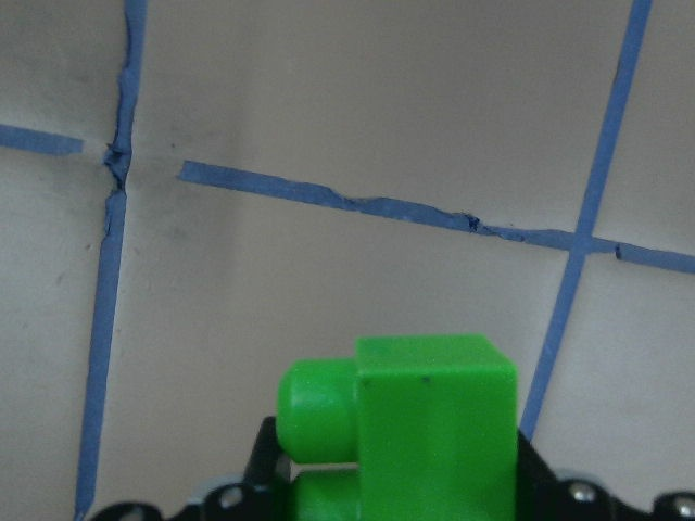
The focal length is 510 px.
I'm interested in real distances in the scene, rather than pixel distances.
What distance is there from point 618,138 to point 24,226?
30.2 cm

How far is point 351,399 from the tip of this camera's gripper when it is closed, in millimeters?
58

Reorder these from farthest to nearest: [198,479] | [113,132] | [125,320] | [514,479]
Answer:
1. [198,479]
2. [125,320]
3. [113,132]
4. [514,479]

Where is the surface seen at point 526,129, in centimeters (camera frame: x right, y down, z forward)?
(8.9, -6.6, 25.6)

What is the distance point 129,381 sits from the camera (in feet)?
0.873

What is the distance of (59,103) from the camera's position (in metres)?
0.233

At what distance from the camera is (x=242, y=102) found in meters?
0.241

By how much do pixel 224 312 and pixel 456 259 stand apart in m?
0.125

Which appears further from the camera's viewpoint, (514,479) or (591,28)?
(591,28)

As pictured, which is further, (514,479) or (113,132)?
(113,132)

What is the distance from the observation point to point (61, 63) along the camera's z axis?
230 millimetres

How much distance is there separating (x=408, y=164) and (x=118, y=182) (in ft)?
0.465

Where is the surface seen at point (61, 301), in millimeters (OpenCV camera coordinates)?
(-145, 20, 254)

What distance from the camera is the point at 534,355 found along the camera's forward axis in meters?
0.285

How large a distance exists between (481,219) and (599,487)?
0.176m

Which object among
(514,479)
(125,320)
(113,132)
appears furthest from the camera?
(125,320)

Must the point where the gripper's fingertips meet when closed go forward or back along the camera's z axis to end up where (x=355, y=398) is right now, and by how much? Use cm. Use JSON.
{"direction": "back", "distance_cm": 5.0}

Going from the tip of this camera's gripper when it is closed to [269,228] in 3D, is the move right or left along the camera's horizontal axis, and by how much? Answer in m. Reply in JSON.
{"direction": "left", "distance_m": 0.052}

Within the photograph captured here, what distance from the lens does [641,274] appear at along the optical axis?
0.280 m

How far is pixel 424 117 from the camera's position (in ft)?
0.821

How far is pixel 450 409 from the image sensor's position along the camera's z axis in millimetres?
101

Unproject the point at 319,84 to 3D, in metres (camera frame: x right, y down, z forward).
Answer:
(-0.014, -0.085, 0.242)

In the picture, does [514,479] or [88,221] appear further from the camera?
[88,221]

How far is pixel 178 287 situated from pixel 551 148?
204mm

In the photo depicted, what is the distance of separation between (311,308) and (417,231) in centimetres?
6.9

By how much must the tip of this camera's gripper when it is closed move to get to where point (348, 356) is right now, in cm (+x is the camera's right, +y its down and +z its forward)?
(-1.3, -0.6, 11.2)

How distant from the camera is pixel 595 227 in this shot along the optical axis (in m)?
0.272
